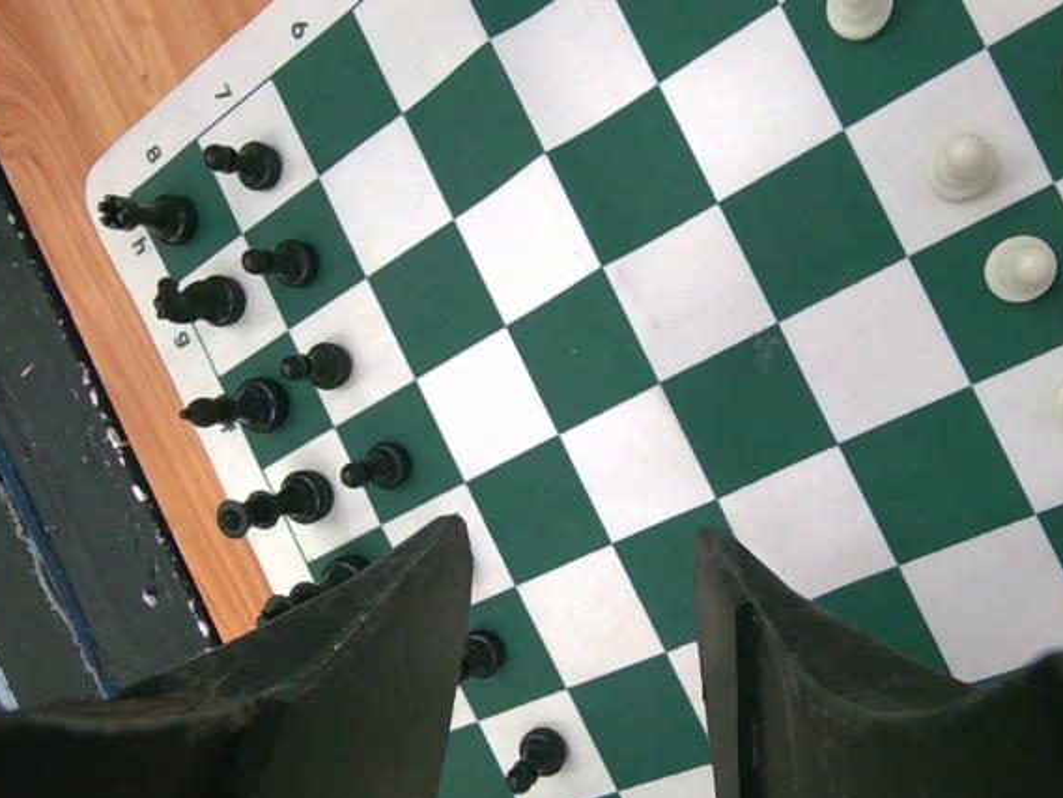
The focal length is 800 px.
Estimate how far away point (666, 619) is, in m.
0.243
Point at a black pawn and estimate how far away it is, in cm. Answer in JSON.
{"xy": [253, 159], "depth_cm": 26.1}
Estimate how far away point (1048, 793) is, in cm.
3.5
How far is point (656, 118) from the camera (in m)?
0.222
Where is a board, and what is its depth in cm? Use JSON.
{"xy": [680, 337], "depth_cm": 22.9}
